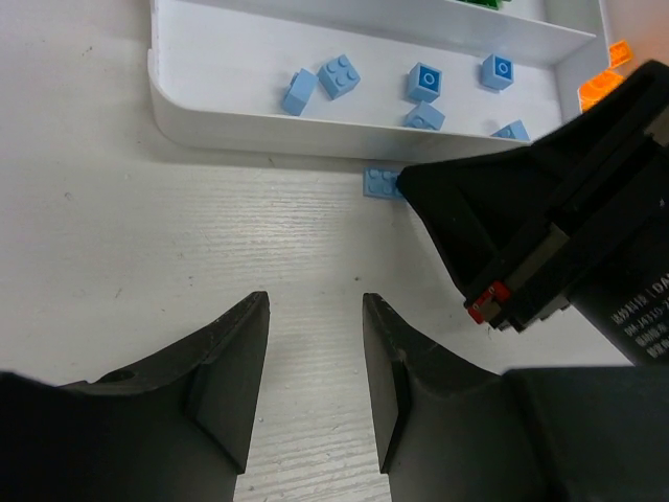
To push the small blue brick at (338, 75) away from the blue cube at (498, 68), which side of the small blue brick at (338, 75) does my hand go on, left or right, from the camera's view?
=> right
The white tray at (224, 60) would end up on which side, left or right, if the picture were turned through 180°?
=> right
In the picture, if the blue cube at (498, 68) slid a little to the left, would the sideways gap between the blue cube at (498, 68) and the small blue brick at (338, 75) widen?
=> no
